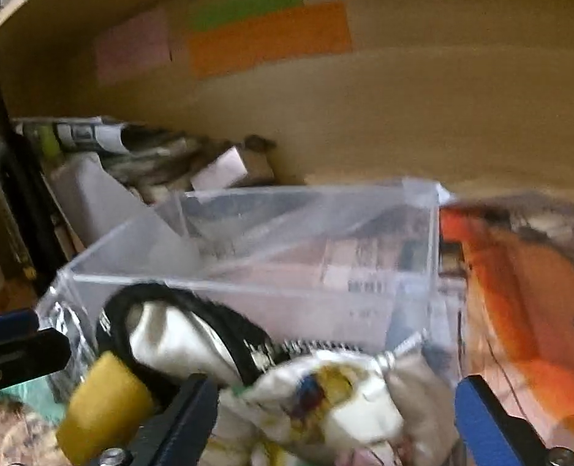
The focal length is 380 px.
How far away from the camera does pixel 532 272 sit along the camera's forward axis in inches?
10.97

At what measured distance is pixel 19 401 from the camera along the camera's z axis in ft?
0.752

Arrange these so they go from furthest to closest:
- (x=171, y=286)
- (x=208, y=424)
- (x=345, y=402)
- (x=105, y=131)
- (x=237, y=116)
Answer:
(x=237, y=116)
(x=105, y=131)
(x=171, y=286)
(x=345, y=402)
(x=208, y=424)

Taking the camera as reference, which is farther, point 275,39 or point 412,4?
point 275,39

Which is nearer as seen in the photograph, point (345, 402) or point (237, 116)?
point (345, 402)

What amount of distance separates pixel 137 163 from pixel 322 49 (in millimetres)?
243

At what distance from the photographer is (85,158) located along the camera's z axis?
402mm

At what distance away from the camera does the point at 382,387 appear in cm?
12.9

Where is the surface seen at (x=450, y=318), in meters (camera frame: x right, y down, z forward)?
(0.117, 0.060, 0.249)

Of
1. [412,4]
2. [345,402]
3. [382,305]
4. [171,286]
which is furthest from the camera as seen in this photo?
[412,4]

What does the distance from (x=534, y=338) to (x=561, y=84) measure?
0.285m

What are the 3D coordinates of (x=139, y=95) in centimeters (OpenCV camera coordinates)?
(-21.9, -20.5, 50.4)

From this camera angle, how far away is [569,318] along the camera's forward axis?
215 millimetres

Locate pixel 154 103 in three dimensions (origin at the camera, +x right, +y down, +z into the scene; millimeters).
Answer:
(-193, -189, 501)

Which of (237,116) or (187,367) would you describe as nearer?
(187,367)

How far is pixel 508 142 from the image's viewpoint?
1.177 ft

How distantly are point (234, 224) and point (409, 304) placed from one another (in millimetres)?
265

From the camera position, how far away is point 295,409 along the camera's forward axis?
0.128m

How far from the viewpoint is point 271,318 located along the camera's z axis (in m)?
0.195

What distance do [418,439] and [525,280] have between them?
0.705 ft

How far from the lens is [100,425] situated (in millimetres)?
162

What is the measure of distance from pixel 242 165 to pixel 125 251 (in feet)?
0.535

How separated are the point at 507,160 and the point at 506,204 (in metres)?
0.053
